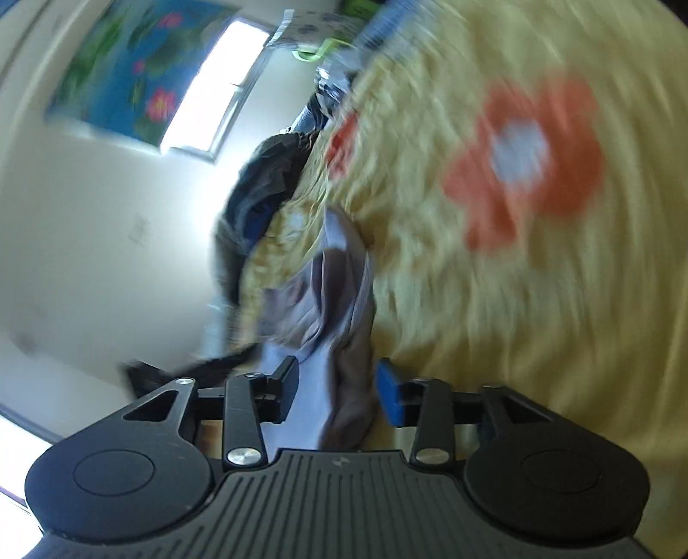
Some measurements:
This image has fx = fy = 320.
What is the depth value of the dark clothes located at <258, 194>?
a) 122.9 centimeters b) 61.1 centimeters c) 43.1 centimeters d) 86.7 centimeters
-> b
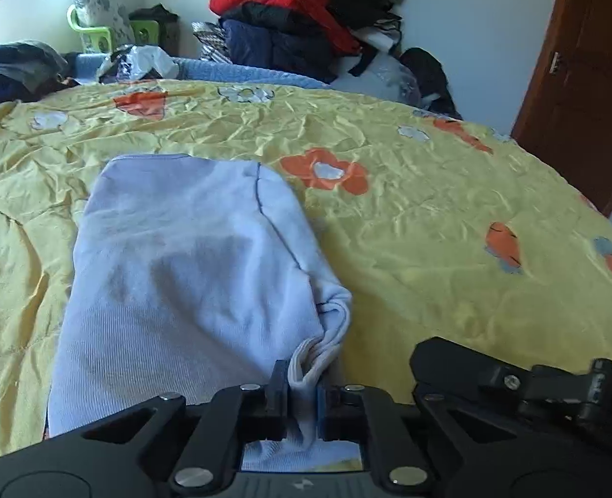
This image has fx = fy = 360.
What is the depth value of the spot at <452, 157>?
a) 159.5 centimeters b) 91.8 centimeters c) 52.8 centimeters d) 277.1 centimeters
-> c
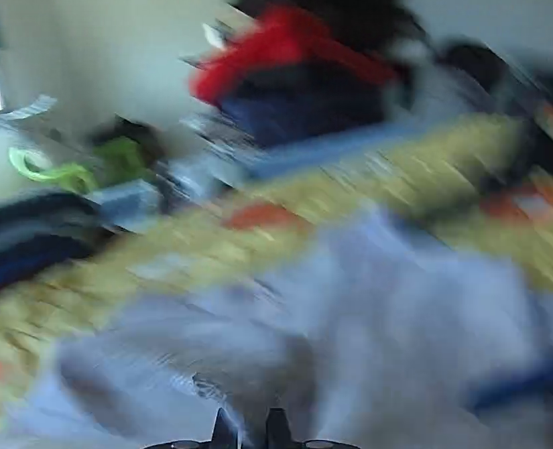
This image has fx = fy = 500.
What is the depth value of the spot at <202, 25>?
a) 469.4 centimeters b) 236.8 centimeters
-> b
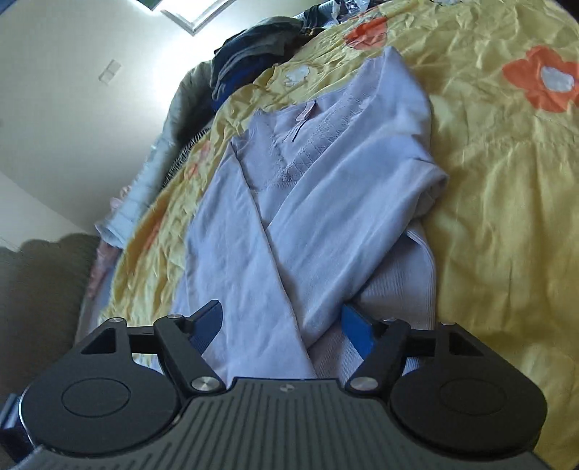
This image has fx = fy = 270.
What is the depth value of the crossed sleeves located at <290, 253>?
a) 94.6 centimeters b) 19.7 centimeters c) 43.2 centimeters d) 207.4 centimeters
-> b
